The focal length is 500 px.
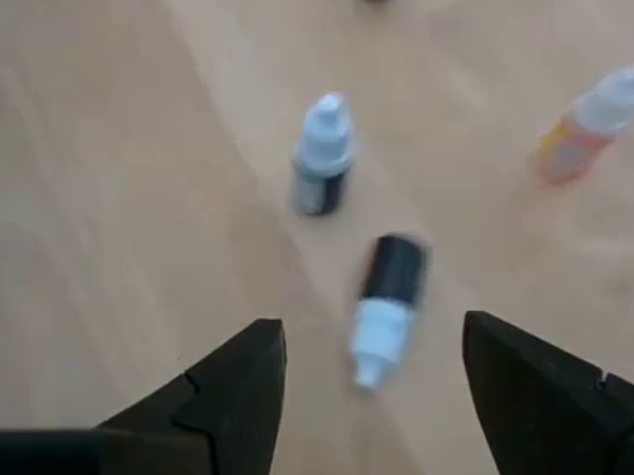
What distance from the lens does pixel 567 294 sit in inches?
6.85

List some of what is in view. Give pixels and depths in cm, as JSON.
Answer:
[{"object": "upright black-and-white bottle", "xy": [325, 156], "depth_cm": 15.5}, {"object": "toppled bottle", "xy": [383, 308], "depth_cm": 14.8}, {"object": "orange bottle", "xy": [584, 122], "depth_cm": 17.3}]

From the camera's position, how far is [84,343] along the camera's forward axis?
0.507 ft

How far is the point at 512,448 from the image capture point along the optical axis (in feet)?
0.273

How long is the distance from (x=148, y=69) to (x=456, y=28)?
0.470 feet

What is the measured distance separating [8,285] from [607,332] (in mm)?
202

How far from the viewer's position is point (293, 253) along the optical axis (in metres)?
0.174

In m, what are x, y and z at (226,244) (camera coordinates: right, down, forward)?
(-0.032, 0.002, 0.174)

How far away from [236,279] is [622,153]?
16.9 cm

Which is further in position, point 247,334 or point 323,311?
point 323,311

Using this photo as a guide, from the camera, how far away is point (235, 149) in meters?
0.194

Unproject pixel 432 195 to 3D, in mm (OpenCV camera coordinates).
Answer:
(44, -16, 190)

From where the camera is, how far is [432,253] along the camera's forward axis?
0.178 metres

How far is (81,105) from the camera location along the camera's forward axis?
19.9 cm

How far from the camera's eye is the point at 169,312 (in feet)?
0.528

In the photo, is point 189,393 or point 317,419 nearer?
point 189,393

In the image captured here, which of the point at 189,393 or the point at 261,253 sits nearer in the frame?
the point at 189,393

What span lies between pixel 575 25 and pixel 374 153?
0.136 meters
